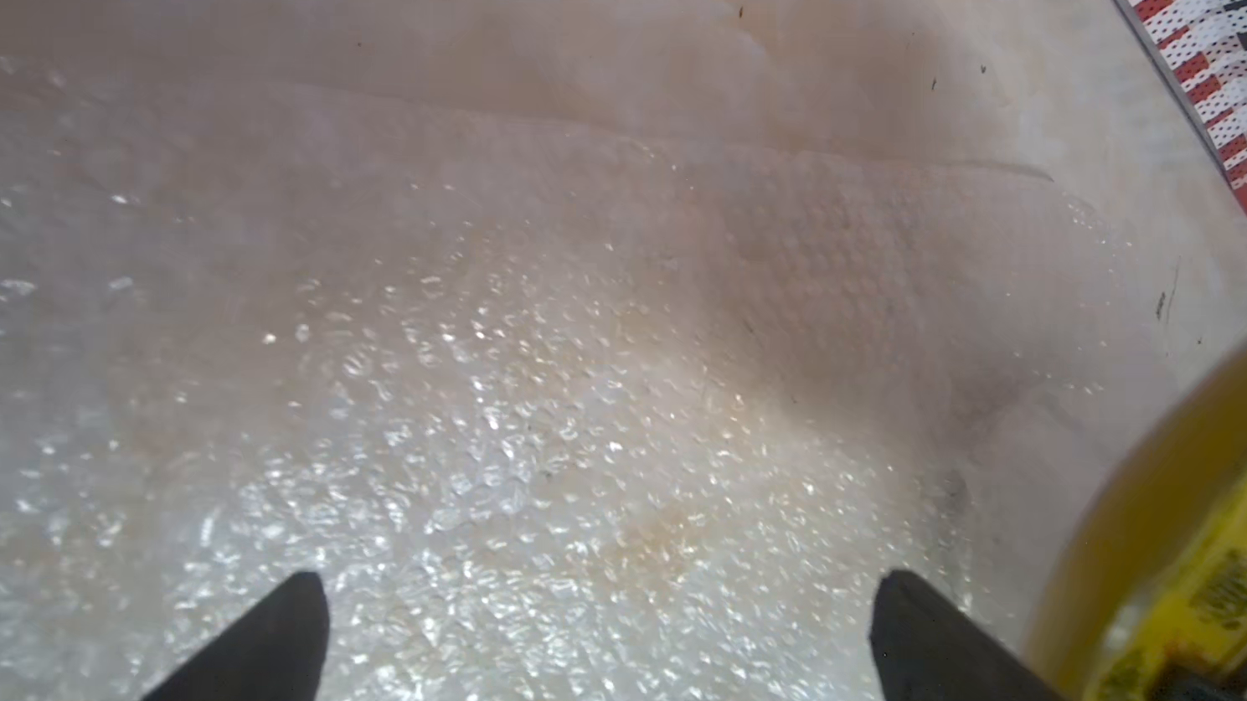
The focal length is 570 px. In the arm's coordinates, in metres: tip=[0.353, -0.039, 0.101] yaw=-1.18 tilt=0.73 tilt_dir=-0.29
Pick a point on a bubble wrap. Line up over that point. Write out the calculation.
Bubble wrap: at (586, 386)
Where the gripper would land: (454, 480)
Gap right in the image ≈ 0.044 m
Gap up in the image ≈ 0.025 m
Image right, in the arm's axes = (cos(yaw), sin(yaw)) = (cos(-1.18), sin(-1.18)) = (0.381, -0.925)
Image up, in the arm's axes = (-sin(yaw), cos(yaw)) = (0.925, 0.381)
Move = gap right · image right + gap up · image up = 0.044 · (0.381, -0.925) + 0.025 · (0.925, 0.381) = (0.040, -0.031) m
Target = tip + move = (0.353, -0.039) + (0.040, -0.031) = (0.393, -0.070) m
Distance to move = √(0.040² + (-0.031)²) = 0.051 m
Lined up to begin with (within 0.02 m)? 0.051 ≥ 0.02, so no
